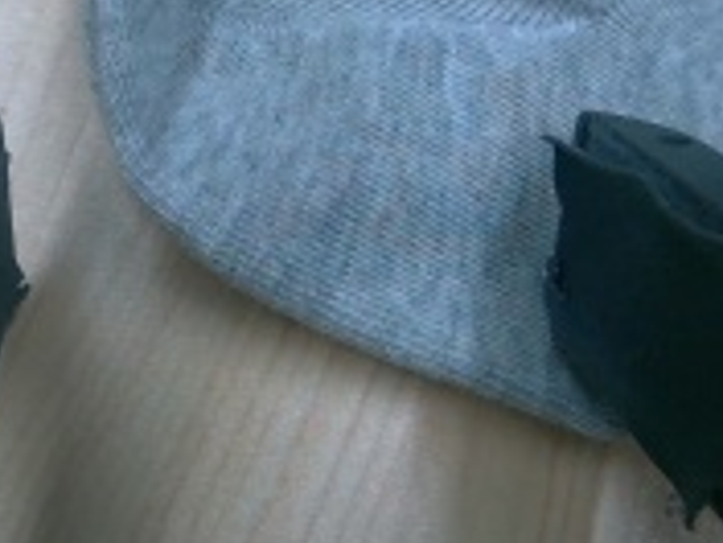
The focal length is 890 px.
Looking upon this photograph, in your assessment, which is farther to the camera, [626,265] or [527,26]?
[527,26]

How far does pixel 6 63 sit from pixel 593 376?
82 mm

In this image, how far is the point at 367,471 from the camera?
0.102m

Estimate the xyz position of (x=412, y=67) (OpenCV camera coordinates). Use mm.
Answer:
(6, -23, 101)

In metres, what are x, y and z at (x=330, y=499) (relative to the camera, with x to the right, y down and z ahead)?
(-0.004, 0.025, 0.100)

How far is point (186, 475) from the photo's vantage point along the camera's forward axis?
0.098 metres

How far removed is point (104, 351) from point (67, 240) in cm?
1.5

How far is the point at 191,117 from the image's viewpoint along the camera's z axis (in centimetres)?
9.3

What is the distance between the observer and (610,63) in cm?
10.9

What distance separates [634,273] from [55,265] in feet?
0.211

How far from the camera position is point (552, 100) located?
10.4 centimetres

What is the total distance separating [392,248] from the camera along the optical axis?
94 millimetres

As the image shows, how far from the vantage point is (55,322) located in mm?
102

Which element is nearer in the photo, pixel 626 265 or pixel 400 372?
pixel 626 265

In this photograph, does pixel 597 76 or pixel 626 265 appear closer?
pixel 626 265

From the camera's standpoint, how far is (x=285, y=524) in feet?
0.322

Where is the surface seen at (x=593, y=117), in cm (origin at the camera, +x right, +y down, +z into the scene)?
(2.3, -1.6, 9.2)

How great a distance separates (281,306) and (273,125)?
0.066ft

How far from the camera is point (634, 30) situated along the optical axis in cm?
11.1

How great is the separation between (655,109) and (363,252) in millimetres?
40
